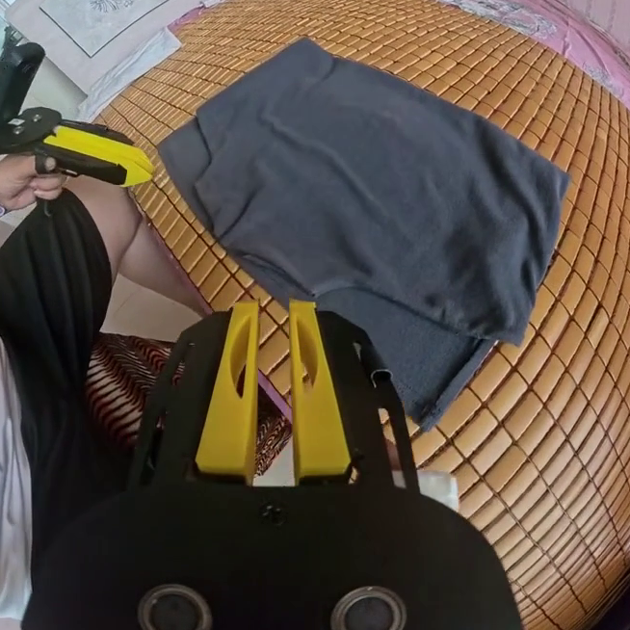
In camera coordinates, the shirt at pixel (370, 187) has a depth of 24.9 cm.
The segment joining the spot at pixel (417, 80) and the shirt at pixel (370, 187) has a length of 22.6 cm.
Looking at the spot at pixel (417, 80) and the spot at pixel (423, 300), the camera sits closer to the spot at pixel (423, 300).
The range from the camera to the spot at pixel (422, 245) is 22.8 cm.
